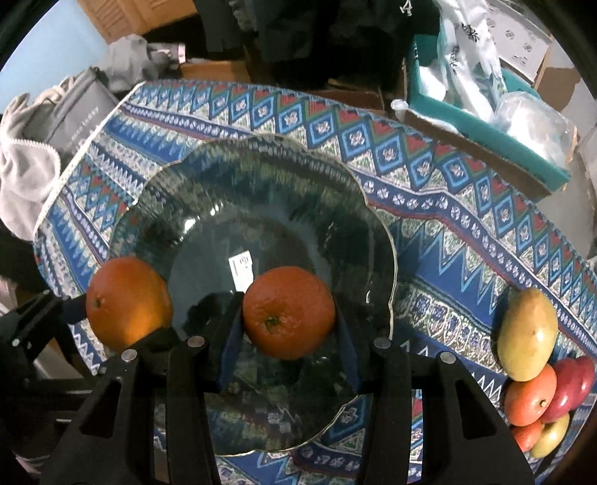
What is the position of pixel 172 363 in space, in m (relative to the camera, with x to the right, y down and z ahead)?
(-0.039, 0.041, 0.062)

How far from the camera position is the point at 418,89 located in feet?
0.758

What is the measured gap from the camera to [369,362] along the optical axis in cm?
6.9

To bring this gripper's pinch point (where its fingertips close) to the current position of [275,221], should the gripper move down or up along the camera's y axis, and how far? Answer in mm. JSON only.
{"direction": "up", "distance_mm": 53}

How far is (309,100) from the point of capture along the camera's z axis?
0.216 metres

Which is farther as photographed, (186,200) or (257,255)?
(186,200)

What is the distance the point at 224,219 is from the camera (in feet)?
0.690

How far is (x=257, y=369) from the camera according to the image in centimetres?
16.0

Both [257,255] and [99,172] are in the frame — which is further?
[99,172]

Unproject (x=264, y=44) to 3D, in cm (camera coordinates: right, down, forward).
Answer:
(-4.6, -37.5, 31.9)

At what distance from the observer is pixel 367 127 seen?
0.195 metres

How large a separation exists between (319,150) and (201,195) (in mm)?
125

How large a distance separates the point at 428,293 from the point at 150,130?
397 mm

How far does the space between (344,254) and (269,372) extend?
0.106 metres

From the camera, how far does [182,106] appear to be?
0.266 meters

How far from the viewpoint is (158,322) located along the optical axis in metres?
0.117

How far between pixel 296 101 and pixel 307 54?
24.8 cm

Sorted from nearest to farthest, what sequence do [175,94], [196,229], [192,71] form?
[196,229]
[175,94]
[192,71]

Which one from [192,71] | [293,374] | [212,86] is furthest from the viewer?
[192,71]

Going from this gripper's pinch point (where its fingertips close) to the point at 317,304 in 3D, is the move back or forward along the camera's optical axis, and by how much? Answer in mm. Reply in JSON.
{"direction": "back", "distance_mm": 36}

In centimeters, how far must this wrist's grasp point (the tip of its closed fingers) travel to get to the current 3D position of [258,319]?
3.9

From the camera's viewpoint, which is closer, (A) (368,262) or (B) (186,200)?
(A) (368,262)

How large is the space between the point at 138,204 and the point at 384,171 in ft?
0.772

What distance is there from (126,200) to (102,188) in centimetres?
7.9

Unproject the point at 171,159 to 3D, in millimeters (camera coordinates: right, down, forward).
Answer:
(-148, -104, 253)

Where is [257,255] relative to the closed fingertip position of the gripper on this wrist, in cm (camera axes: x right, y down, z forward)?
(-2.8, -2.4, 6.4)

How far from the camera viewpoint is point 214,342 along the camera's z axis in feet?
0.251
